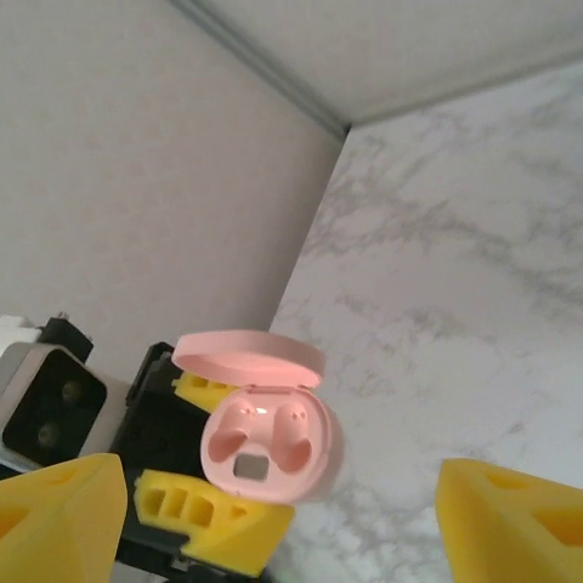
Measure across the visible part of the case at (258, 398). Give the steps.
Physical span: about 5.9 cm
Endpoints: (242, 330), (283, 503)
Span in pixels = sqrt((283 - 242)^2 + (503 - 330)^2) = 178 px
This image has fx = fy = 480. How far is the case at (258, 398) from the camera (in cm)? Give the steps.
Depth = focal length * physical span / span in pixels = 480 * 5.9 / 178 = 15.9 cm
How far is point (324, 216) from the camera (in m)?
0.84
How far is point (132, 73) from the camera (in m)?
0.73
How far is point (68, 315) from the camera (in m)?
0.70
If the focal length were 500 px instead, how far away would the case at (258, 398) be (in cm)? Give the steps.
Depth = focal length * physical span / span in pixels = 500 * 5.9 / 178 = 16.6 cm
